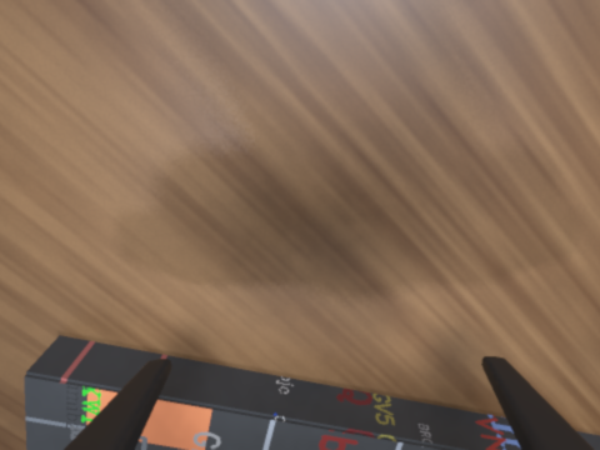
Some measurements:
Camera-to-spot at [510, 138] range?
11.7 cm

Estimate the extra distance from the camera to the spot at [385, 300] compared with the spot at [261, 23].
2.9 cm

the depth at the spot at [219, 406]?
13.7 cm

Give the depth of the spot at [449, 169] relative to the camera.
12.1 cm

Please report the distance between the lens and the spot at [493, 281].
13.5 cm

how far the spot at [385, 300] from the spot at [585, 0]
9.8 cm

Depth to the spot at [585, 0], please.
10.3 cm

